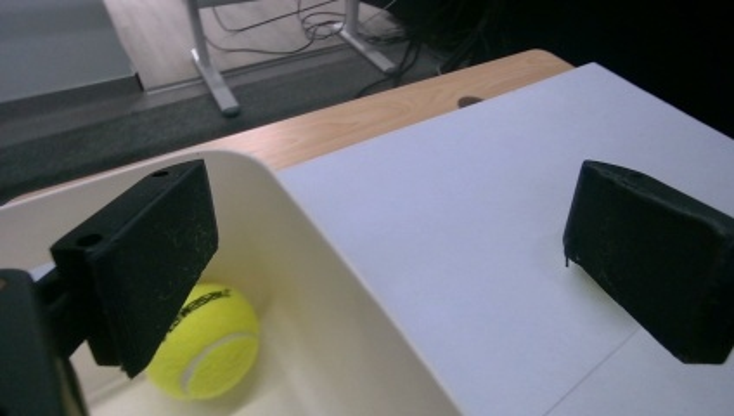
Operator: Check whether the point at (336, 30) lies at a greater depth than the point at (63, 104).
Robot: yes
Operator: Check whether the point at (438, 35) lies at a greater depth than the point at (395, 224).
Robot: yes
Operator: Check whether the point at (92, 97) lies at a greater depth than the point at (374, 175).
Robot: yes
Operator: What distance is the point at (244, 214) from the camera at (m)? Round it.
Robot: 0.2 m.
